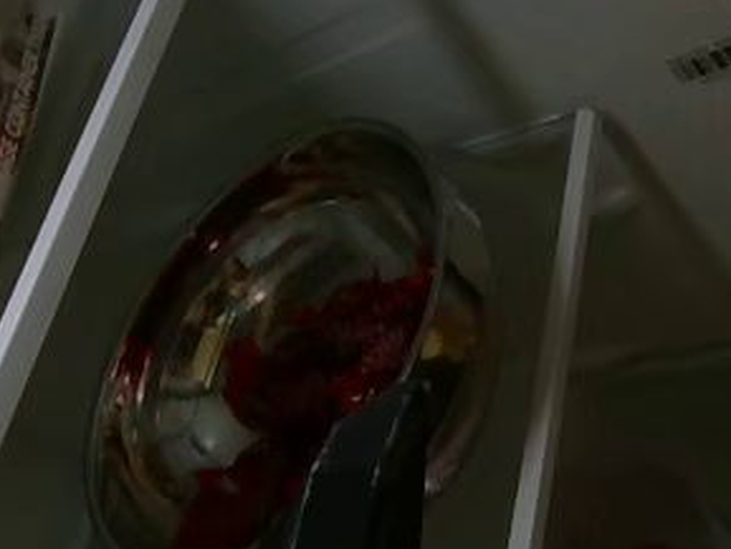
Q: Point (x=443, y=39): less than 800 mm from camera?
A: yes
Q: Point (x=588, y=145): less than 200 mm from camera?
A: no
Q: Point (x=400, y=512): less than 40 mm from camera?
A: no
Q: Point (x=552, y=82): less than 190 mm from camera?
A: no
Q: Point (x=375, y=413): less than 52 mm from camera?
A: no
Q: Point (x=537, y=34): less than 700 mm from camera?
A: yes
